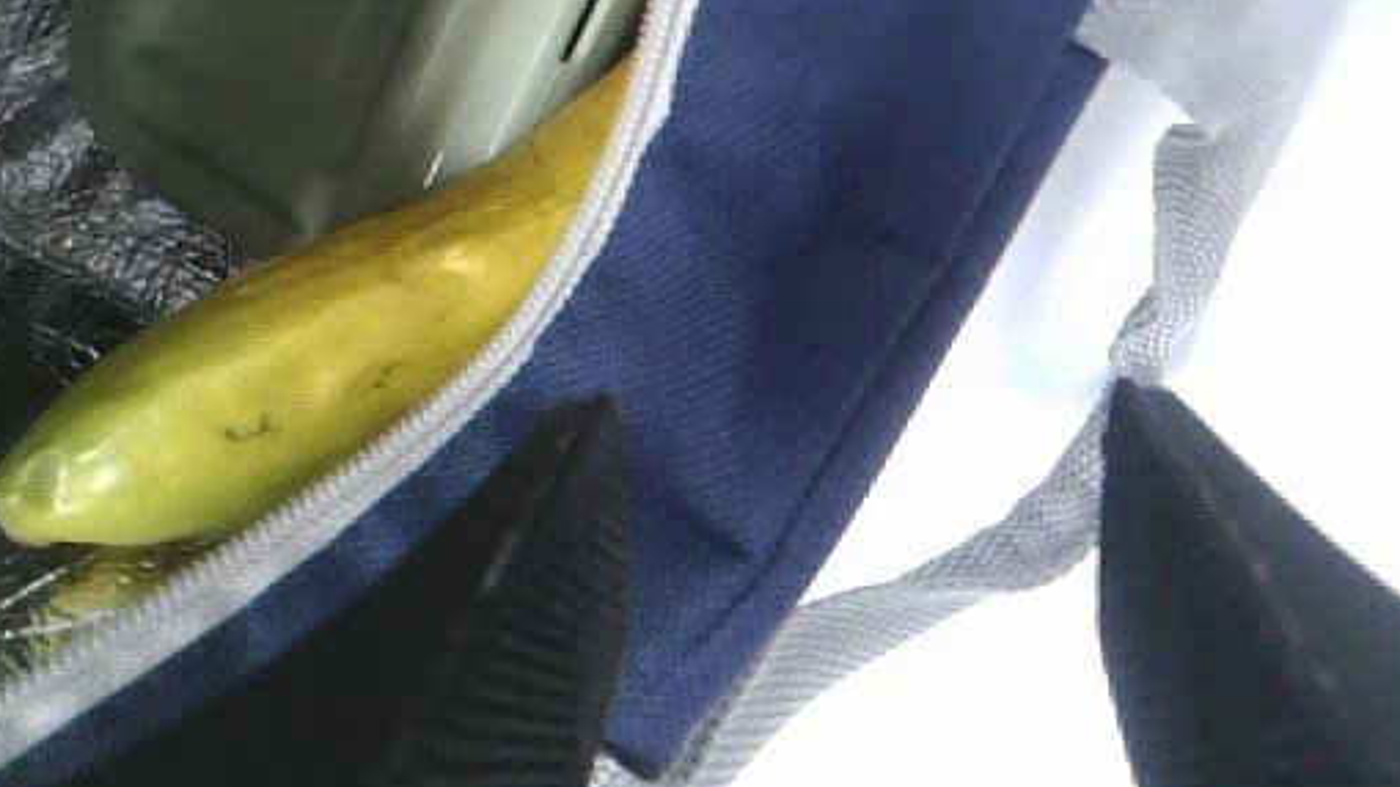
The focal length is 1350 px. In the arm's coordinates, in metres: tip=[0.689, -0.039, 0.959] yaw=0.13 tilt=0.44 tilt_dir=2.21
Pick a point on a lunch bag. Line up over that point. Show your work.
Lunch bag: at (463, 683)
Spot straight below the gripper: (1021, 287)
Gap right in the image ≈ -0.013 m
Gap up in the image ≈ 0.000 m
Image right, in the arm's axes = (cos(yaw), sin(yaw)) = (cos(0.13), sin(0.13)) = (0.992, 0.130)
Image up, in the arm's axes = (-sin(yaw), cos(yaw)) = (-0.130, 0.992)
Move = gap right × image right + gap up × image up = -0.013 × (0.992, 0.130) + 0.000 × (-0.130, 0.992) = (-0.013, -0.002) m
Target = tip + move = (0.689, -0.039) + (-0.013, -0.002) = (0.676, -0.041) m
Distance to move = √((-0.013)² + (-0.002)²) = 0.013 m
Already lined up (within 0.02 m)? 0.013 < 0.02, so yes
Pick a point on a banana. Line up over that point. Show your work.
Banana: at (237, 400)
Spot straight below the gripper: (1021, 287)
Gap right in the image ≈ -0.113 m
Gap up in the image ≈ -0.008 m
Image right, in the arm's axes = (cos(yaw), sin(yaw)) = (cos(0.13), sin(0.13)) = (0.992, 0.130)
Image up, in the arm's axes = (-sin(yaw), cos(yaw)) = (-0.130, 0.992)
Move = gap right × image right + gap up × image up = -0.113 × (0.992, 0.130) + (-0.008) × (-0.130, 0.992) = (-0.111, -0.023) m
Target = tip + move = (0.689, -0.039) + (-0.111, -0.023) = (0.578, -0.062) m
Distance to move = √((-0.111)² + (-0.023)²) = 0.113 m
Already lined up (within 0.02 m)? 0.113 ≥ 0.02, so no
